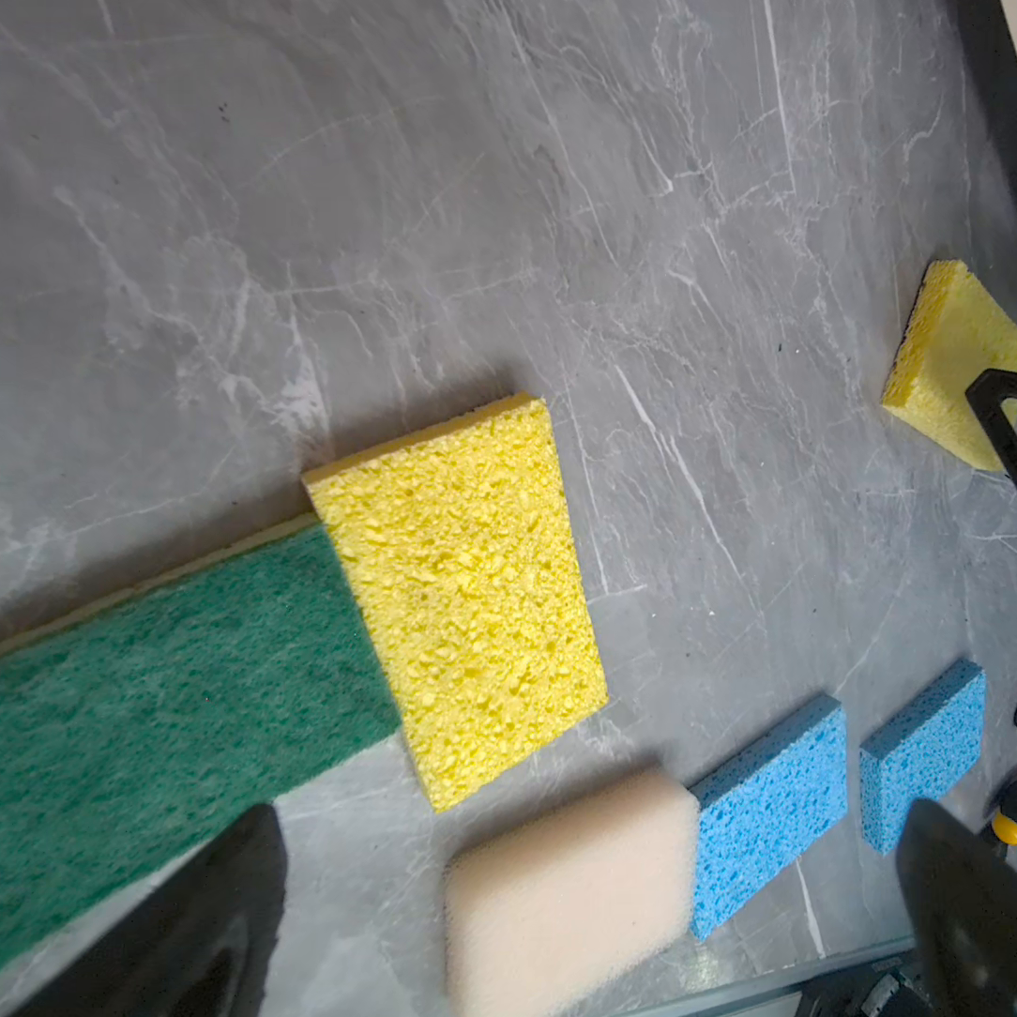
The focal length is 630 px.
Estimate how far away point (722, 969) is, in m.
0.363
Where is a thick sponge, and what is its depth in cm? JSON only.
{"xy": [919, 753], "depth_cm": 41.1}
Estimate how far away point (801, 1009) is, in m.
0.424
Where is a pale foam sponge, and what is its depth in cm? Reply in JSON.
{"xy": [569, 898], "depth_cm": 24.9}
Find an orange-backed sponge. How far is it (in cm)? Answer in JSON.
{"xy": [444, 507], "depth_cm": 19.5}
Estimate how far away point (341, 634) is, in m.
0.182
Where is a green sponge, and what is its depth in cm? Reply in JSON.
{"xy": [7, 788], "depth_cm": 14.7}
